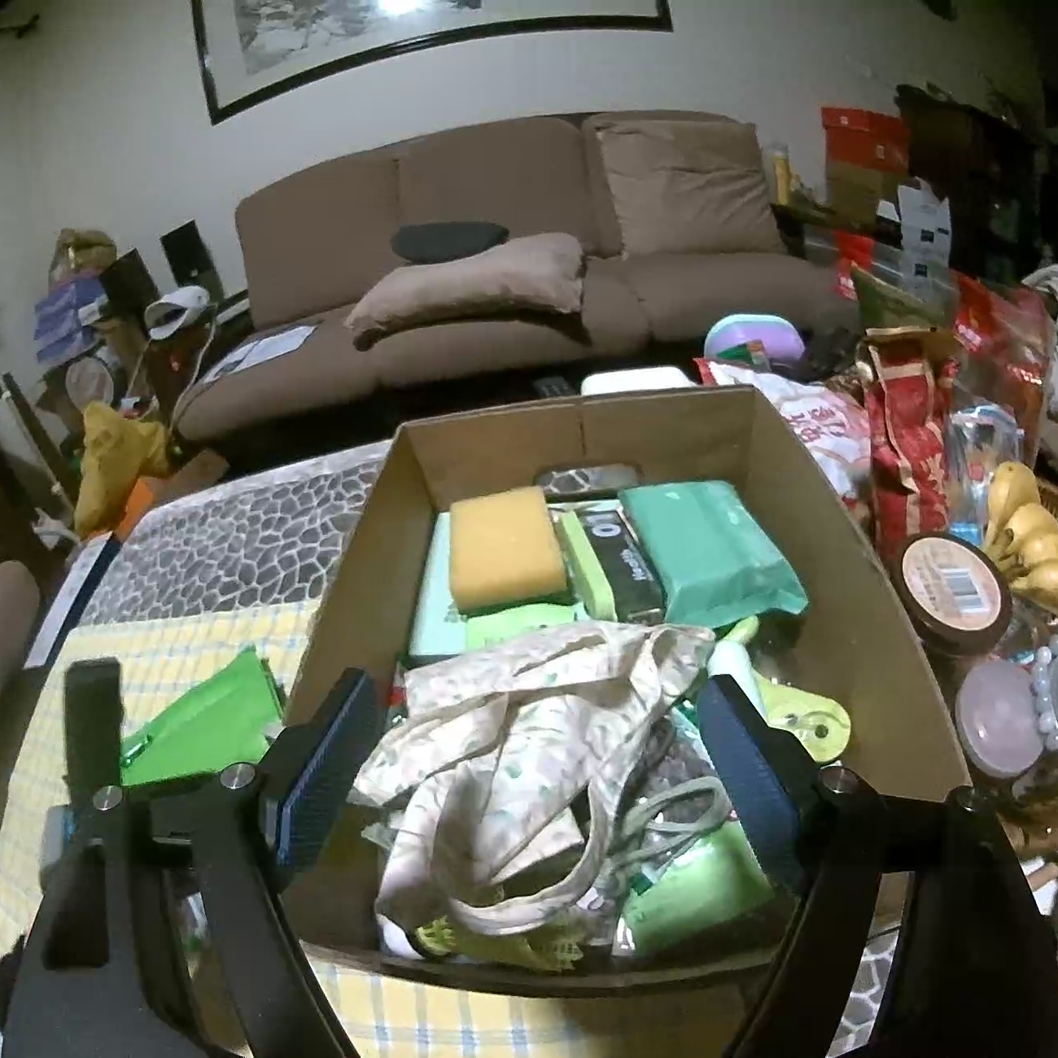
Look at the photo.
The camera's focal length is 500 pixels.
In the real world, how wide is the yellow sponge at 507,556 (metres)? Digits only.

0.072

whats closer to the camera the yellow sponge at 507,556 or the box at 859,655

box

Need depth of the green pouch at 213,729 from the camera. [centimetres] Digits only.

32.1

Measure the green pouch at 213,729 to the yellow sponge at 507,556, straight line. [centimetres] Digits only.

27.8

